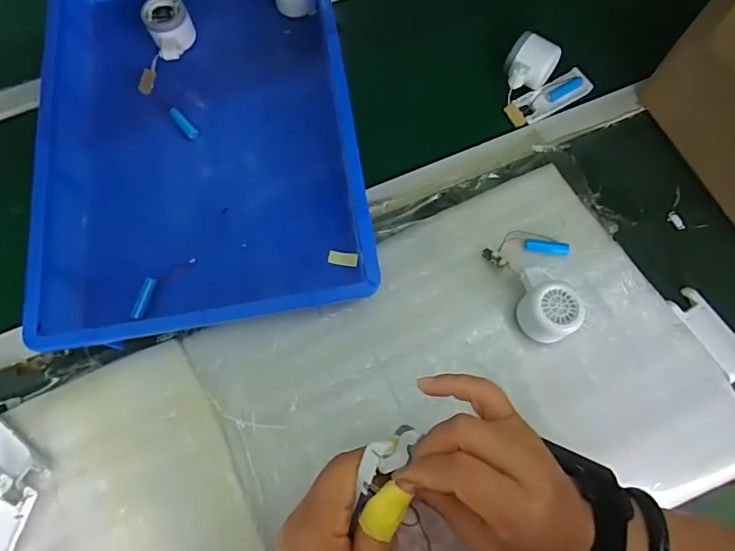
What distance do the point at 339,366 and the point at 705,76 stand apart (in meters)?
0.502

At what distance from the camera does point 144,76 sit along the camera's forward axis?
0.655 m

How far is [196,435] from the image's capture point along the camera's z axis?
530 mm

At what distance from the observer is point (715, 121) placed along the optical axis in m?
0.542

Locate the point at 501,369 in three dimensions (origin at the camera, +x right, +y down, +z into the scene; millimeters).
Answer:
(146, 101, 551)

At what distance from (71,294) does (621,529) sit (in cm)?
55.8

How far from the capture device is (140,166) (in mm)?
624

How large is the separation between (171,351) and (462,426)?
0.386m

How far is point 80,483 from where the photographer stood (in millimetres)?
519

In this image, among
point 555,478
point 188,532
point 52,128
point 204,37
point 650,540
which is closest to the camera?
point 555,478

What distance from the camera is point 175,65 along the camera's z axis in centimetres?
66.7

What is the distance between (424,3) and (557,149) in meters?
0.313

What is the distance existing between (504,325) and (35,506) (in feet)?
1.699

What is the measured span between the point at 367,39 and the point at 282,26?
0.451ft

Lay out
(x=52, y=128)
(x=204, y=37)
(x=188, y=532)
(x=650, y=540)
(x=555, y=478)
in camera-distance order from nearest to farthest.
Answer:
(x=555, y=478), (x=650, y=540), (x=188, y=532), (x=52, y=128), (x=204, y=37)

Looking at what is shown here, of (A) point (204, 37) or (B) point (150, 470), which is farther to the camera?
(A) point (204, 37)

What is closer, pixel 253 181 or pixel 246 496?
pixel 246 496

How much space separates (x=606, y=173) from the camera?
0.614 m

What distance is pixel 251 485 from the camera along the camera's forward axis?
525 millimetres

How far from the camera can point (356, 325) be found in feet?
1.864

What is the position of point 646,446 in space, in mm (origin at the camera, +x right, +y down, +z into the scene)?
(290, 176, 530)

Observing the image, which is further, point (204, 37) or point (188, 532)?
point (204, 37)

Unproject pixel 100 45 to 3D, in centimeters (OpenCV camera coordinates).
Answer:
(-37.5, -32.4, 69.1)
